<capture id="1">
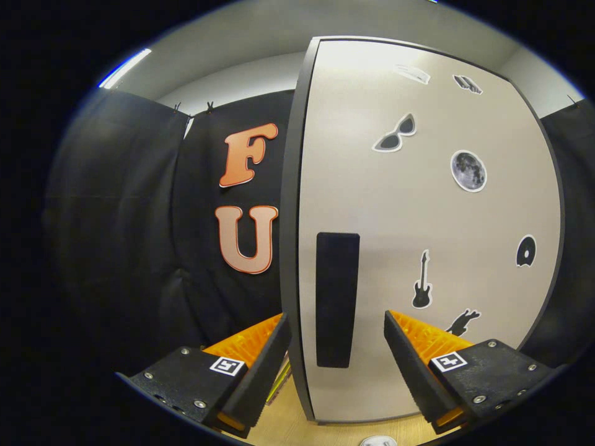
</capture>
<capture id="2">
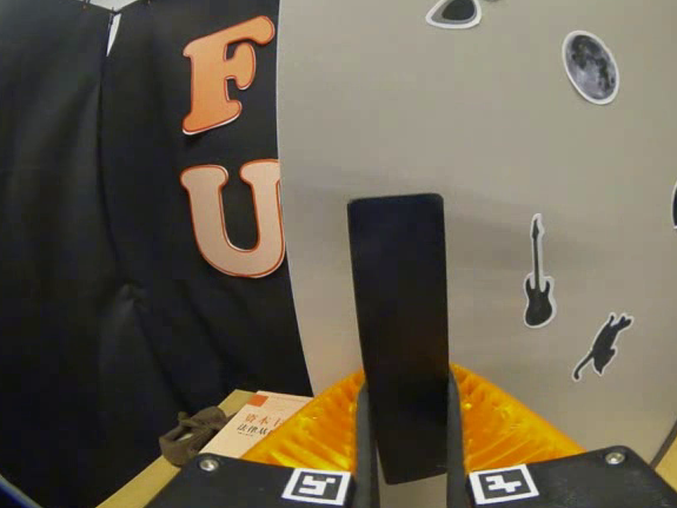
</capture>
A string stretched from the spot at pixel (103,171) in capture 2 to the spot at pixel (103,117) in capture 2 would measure 19.1 centimeters.
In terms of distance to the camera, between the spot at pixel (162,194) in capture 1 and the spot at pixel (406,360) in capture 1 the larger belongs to the spot at pixel (162,194) in capture 1.
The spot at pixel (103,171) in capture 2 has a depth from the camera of 97.5 centimeters.
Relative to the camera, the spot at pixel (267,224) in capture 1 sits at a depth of 80.4 centimeters.
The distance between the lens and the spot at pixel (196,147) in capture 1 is 89.0 centimeters.
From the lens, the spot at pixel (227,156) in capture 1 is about 84.6 centimeters away.
